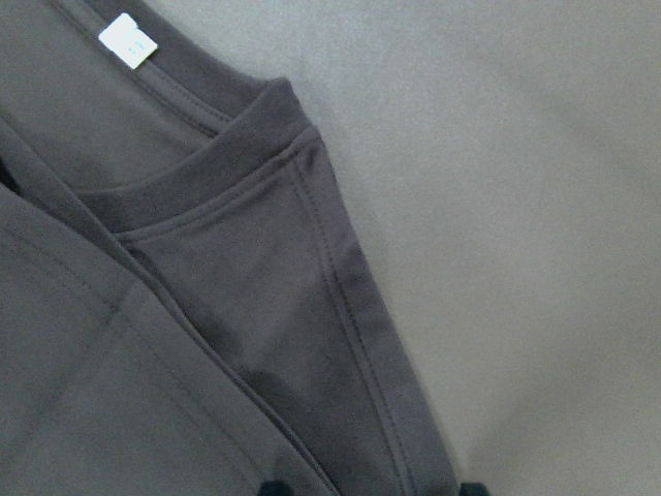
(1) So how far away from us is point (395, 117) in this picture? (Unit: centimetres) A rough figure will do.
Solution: I'd estimate 16 centimetres.
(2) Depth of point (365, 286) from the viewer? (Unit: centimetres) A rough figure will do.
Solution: That's 15 centimetres.
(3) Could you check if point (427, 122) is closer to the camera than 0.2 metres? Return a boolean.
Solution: True
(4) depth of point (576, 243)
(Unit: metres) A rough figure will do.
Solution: Somewhere near 0.15 metres.
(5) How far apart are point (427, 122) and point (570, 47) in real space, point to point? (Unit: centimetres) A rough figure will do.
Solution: About 5 centimetres.
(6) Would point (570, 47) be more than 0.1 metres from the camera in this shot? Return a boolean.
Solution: True
